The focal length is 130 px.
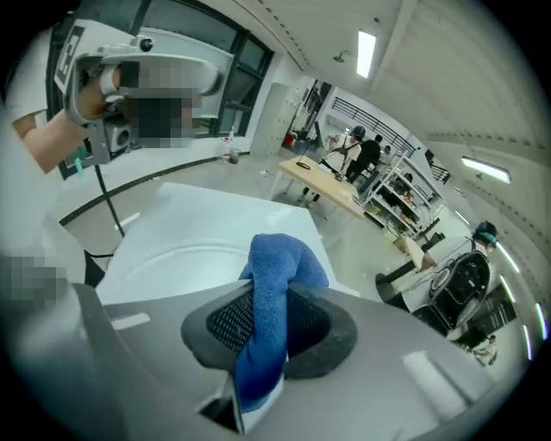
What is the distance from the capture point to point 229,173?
2160 mm

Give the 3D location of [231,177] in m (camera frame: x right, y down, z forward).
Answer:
(-0.736, -0.645, 2.089)

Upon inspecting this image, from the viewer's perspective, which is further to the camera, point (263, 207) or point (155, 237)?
point (263, 207)

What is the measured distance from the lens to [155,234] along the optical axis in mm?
129

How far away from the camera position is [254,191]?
2.049 metres

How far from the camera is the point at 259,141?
2766mm

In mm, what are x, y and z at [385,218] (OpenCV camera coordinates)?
(3208, 72, 3084)

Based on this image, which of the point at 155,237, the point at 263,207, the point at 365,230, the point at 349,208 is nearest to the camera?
the point at 155,237

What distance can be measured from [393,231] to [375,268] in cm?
170.7

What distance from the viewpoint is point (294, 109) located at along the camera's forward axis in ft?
8.638

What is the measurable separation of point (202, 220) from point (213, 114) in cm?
267.3

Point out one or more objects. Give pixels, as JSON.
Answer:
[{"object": "cloth", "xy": [280, 257]}]

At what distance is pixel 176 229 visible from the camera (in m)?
0.146

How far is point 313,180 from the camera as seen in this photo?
4.085 feet

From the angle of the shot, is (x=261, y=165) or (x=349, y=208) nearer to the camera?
(x=349, y=208)

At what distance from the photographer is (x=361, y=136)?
146.8 cm

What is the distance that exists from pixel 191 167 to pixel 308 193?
215.8 centimetres

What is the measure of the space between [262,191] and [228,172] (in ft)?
2.340
